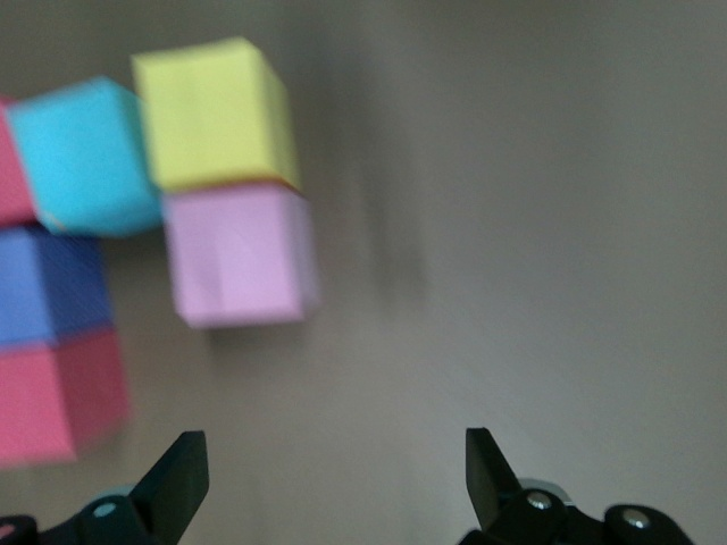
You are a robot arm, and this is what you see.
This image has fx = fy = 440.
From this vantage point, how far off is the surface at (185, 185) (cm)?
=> Somewhere near 21.7 cm.
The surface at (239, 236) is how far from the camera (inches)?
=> Maybe 8.4 in.
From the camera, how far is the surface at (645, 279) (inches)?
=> About 10.4 in from the camera.
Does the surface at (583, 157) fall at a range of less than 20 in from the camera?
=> yes
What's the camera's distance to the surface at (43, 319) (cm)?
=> 22.8 cm or so.
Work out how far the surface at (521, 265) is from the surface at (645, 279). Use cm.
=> Roughly 7.5 cm in a straight line.
